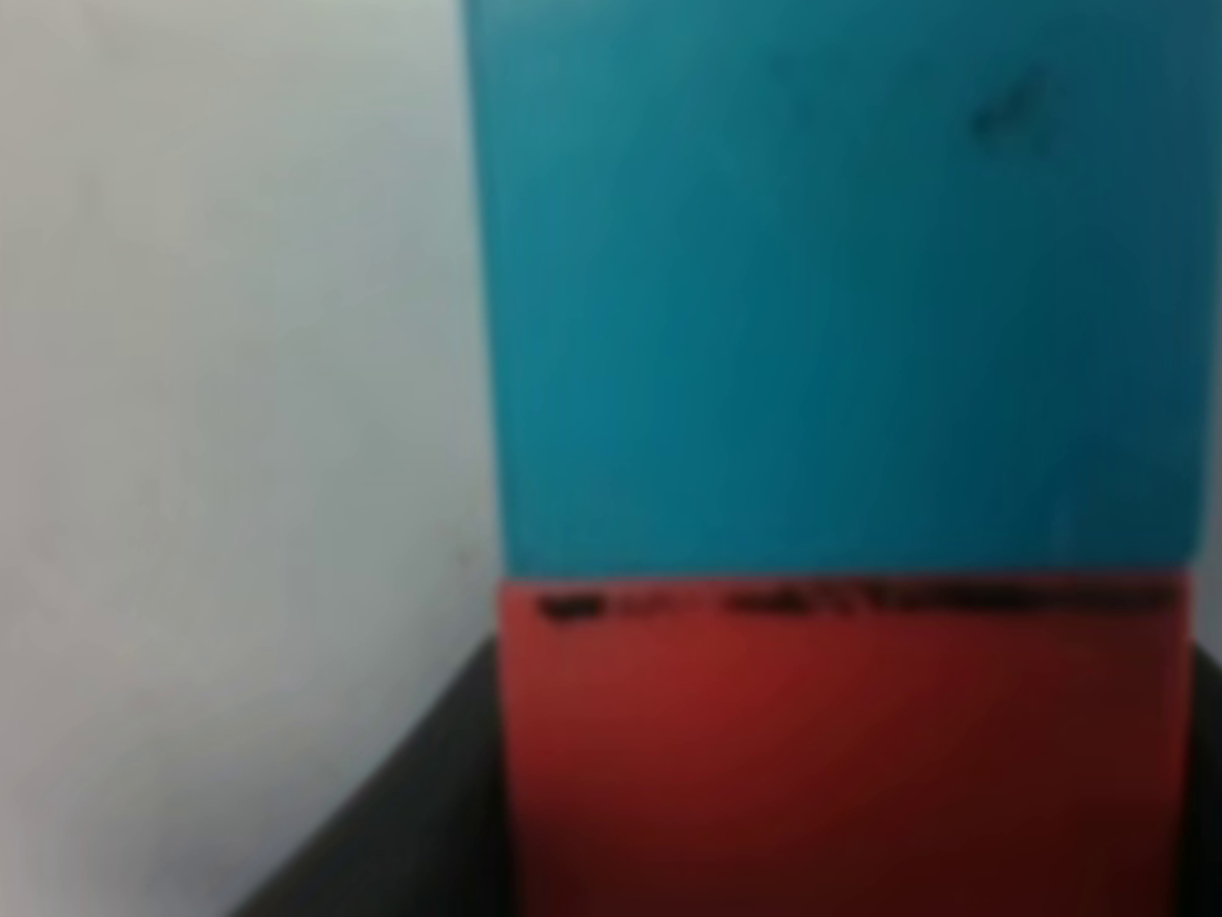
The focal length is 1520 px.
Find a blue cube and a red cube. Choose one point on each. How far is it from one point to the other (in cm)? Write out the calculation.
Blue cube: pixel (852, 206), depth ~ 8.5 cm
Red cube: pixel (847, 752), depth ~ 9.5 cm
Difference across the image ~ 3.3 cm
Depth difference = 9.5 - 8.5 = 1.0 cm
Straight-line distance = sqrt(difference across the image**2 + depth difference**2) = sqrt(3.3**2 + 1.0**2) = 3.4 cm
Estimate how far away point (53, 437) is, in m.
0.13
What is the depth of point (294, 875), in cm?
8.6
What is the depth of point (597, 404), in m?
0.09
